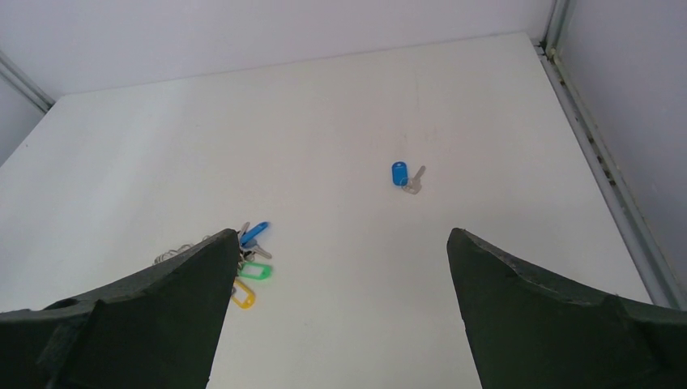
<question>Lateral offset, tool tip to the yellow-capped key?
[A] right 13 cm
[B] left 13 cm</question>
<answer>B</answer>
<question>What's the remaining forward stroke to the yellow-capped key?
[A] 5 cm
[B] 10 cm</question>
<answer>B</answer>
